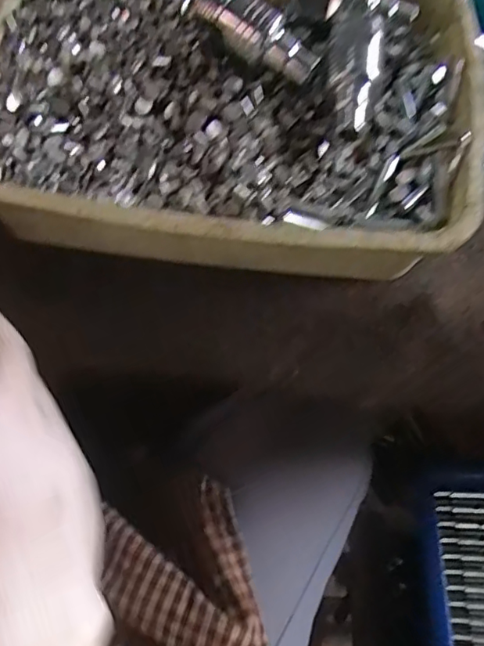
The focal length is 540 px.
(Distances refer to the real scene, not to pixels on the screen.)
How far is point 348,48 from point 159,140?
80mm

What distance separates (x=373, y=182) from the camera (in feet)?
0.722

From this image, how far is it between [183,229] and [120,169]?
40 mm

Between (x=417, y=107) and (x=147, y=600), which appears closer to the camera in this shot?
(x=417, y=107)

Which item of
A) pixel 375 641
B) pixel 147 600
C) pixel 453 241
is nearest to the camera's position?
pixel 453 241

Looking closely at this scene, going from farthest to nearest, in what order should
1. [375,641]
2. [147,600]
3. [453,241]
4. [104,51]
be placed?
[375,641] > [147,600] > [104,51] > [453,241]

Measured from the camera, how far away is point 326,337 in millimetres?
239

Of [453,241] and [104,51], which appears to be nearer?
[453,241]

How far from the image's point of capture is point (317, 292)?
233mm

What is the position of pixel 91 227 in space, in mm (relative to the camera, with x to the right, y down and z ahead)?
(-58, -37, 209)

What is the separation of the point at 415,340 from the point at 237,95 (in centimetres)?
12.5

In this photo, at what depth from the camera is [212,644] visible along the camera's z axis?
0.285 m

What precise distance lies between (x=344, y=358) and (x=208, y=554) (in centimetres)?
16.2

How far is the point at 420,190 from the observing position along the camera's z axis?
21.6 centimetres

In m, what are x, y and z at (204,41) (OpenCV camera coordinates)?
(-0.016, -0.115, 0.229)

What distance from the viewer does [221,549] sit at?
320mm

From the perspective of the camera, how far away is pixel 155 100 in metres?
0.222

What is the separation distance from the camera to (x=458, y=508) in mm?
478

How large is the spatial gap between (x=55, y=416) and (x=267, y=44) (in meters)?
0.161

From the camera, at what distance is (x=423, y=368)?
0.798ft

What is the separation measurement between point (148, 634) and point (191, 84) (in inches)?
11.18

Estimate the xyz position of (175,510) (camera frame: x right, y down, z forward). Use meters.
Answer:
(-0.042, 0.119, 0.333)

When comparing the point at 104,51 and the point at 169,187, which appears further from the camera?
the point at 104,51
